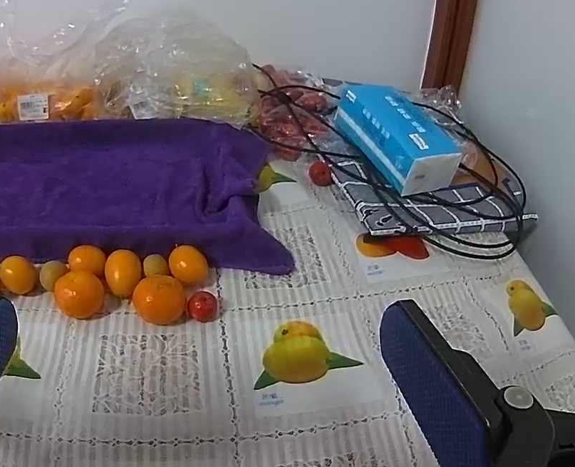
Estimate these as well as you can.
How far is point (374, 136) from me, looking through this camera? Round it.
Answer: Its depth is about 51 centimeters.
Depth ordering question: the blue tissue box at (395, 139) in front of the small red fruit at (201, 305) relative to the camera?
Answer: Nope
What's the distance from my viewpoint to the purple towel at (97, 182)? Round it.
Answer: 45 centimeters, roughly.
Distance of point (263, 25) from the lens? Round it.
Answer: Maybe 63 centimeters.
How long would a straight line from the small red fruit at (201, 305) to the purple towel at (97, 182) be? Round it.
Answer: approx 21 centimeters
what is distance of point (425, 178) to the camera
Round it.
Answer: Point (425, 178) sits about 48 centimeters away.
